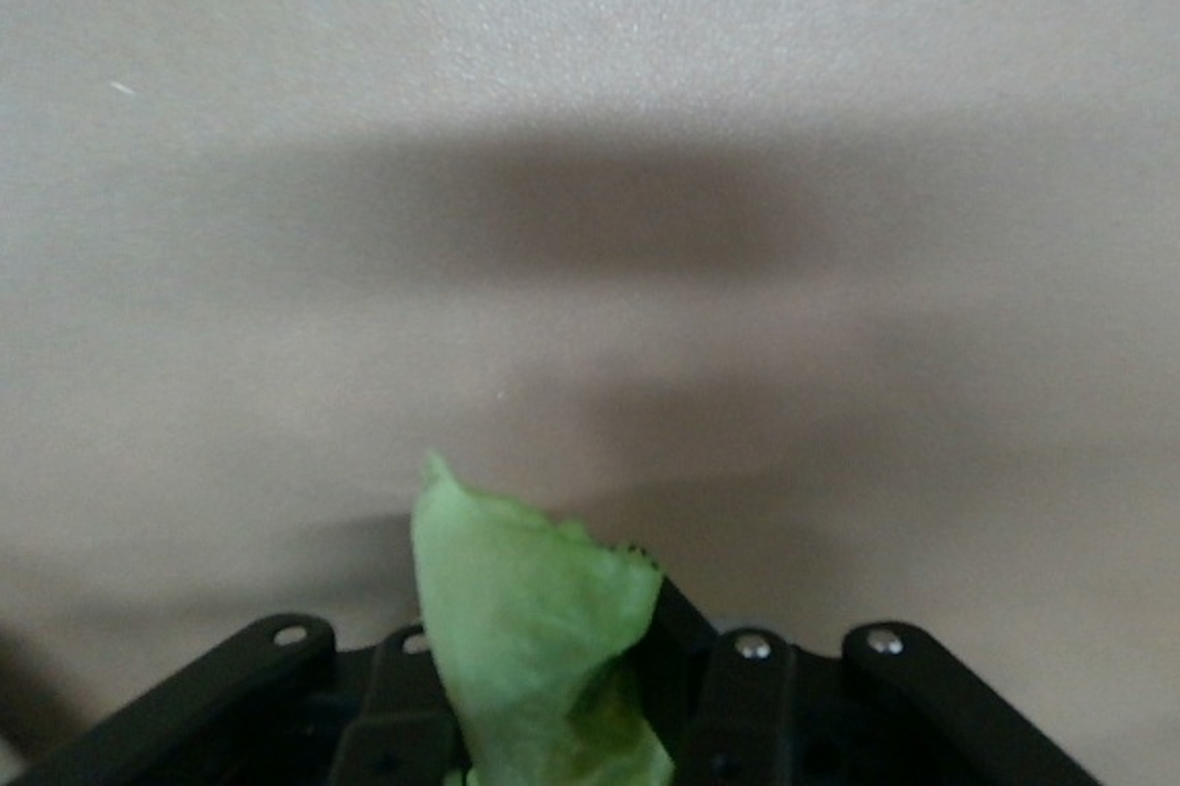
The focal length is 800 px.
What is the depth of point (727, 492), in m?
0.161
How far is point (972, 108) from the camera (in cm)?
14.4
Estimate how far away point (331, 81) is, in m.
0.142
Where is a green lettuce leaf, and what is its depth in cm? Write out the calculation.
Pixel: (527, 611)
Edges: (424, 626), (653, 614)
Size in the image = sqrt((653 - 424)^2 + (626 - 614)^2) = 229 px
Actual size: about 3.2 cm
Depth = focal length * actual size / size in the image = 800 * 3.2 / 229 = 11.2 cm
